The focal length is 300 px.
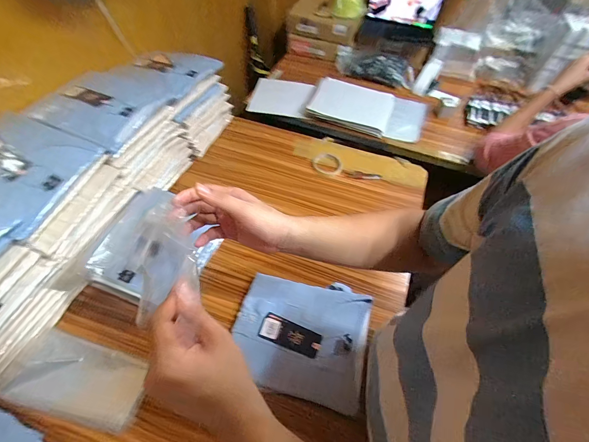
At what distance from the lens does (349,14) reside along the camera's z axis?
1.15 m

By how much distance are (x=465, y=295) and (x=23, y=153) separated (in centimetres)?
73.7

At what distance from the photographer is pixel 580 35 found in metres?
0.93

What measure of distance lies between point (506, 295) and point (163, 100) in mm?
747

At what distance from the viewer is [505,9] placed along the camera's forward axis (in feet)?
3.28

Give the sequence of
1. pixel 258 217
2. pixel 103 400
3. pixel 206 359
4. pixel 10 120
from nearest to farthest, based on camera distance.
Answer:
pixel 206 359 → pixel 258 217 → pixel 103 400 → pixel 10 120

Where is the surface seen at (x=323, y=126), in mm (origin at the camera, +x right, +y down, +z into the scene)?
(98, -317, 999)

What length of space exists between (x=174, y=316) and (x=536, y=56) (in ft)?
4.87

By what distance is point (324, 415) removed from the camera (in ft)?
1.69

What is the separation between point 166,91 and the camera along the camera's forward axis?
71.0 cm

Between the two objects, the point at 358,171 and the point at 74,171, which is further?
the point at 358,171

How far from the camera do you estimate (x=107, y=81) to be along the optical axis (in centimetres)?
69.8

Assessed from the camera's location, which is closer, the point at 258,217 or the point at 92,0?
the point at 258,217

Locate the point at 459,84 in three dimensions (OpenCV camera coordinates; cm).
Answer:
(65.1, -53.7, 116.7)

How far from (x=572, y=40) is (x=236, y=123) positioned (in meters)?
1.10

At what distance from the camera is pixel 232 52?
1.39 metres

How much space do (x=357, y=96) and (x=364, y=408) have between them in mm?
986

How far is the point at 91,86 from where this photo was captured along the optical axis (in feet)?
2.22

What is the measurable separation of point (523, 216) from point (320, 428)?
468 millimetres

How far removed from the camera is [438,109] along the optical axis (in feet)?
3.43

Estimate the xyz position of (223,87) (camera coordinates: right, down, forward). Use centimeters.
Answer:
(-21.6, -40.5, 89.9)

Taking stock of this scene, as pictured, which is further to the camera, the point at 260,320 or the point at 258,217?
the point at 260,320

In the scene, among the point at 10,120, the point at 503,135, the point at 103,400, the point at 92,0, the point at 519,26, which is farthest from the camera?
the point at 519,26
